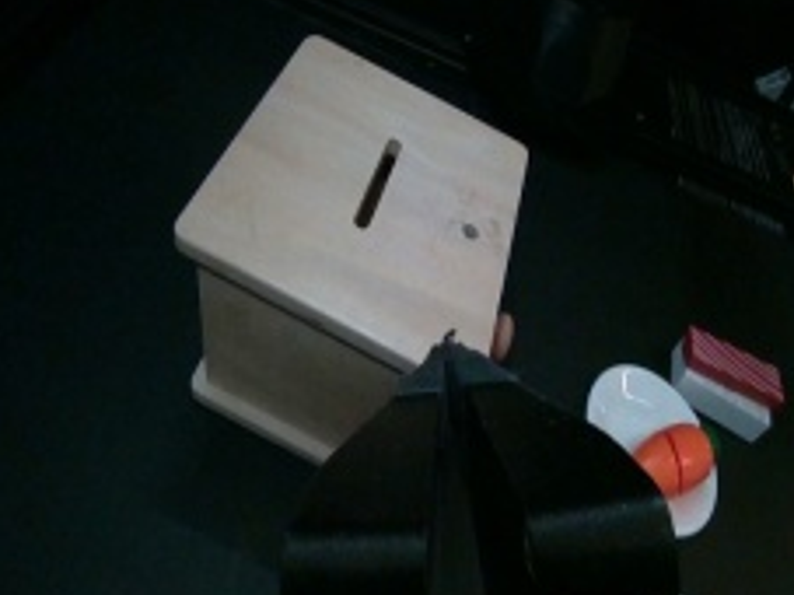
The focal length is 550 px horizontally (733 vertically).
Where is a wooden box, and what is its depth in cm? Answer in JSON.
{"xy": [358, 218], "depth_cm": 27.8}
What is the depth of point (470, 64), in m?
0.552
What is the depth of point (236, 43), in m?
0.482
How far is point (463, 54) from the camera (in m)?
0.556
